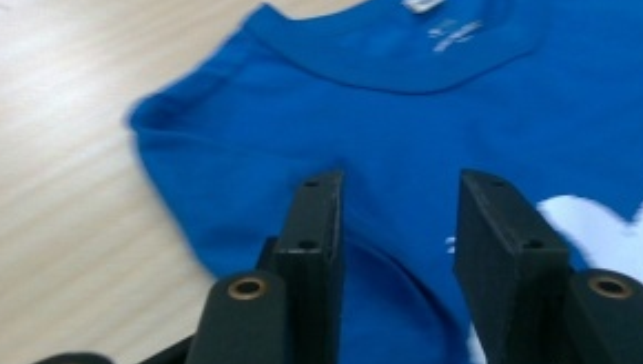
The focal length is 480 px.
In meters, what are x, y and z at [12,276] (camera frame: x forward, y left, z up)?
(0.162, 0.098, -0.030)

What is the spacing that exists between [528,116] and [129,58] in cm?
16.9

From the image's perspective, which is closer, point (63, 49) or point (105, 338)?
point (105, 338)

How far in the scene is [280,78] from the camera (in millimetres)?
200

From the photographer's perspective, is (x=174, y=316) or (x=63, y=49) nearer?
(x=174, y=316)

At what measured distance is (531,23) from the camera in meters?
0.209

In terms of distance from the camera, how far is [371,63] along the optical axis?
0.202 metres

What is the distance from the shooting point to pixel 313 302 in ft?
0.240

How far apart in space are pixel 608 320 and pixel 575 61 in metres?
0.172

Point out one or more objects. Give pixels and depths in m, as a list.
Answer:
- blue cloth [559, 76]: 0.193 m
- collar [415, 43]: 0.207 m

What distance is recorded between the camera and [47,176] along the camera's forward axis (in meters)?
0.183

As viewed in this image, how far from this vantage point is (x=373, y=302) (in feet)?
0.486

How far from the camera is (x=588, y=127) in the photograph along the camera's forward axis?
178 millimetres

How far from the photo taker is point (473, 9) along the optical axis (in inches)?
8.49

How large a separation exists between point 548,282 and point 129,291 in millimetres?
129

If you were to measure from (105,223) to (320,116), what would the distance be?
0.085 metres

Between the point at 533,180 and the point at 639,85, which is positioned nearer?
the point at 533,180

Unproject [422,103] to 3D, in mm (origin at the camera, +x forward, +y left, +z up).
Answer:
(189, -41, 31)
